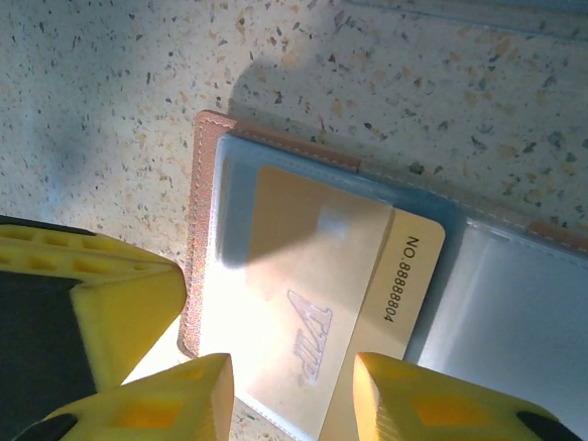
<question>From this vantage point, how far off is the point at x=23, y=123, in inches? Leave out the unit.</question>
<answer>8.1</answer>
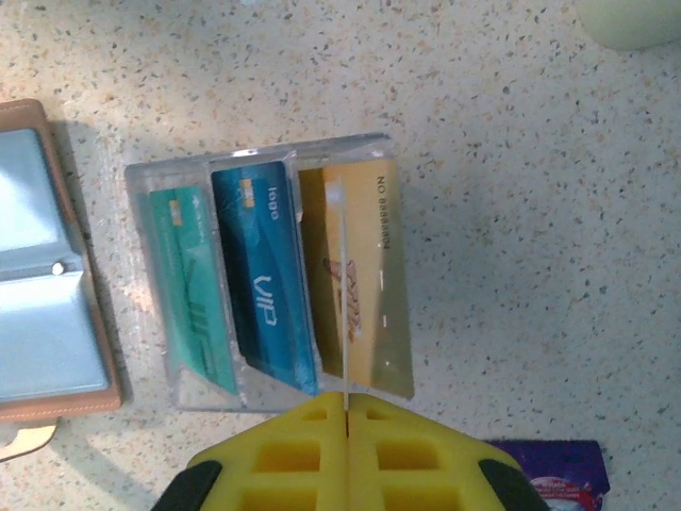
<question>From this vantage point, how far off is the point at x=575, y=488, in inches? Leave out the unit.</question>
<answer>8.4</answer>
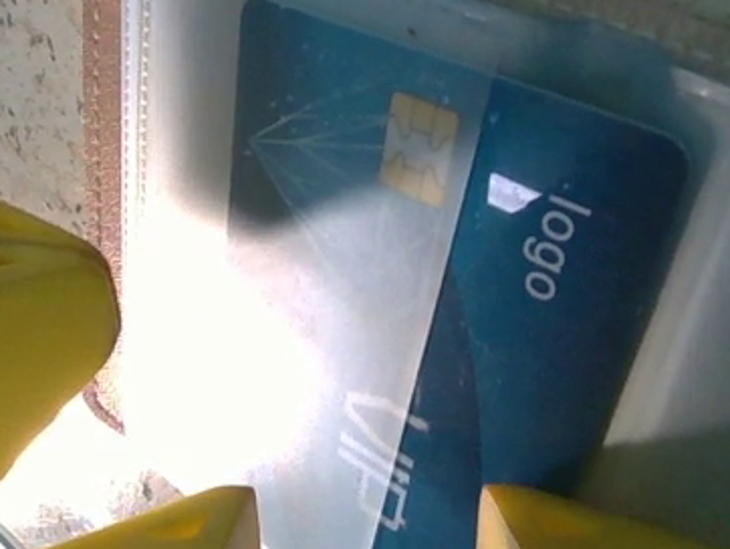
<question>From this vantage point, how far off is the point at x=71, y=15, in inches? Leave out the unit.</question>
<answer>5.1</answer>
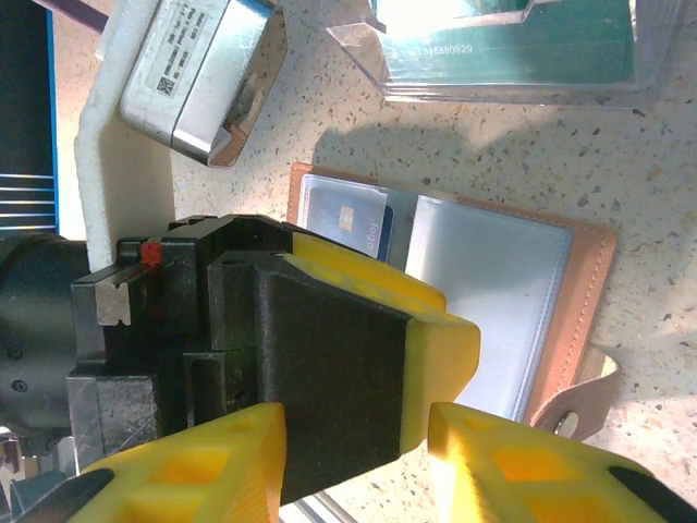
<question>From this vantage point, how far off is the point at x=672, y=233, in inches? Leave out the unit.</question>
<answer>5.0</answer>
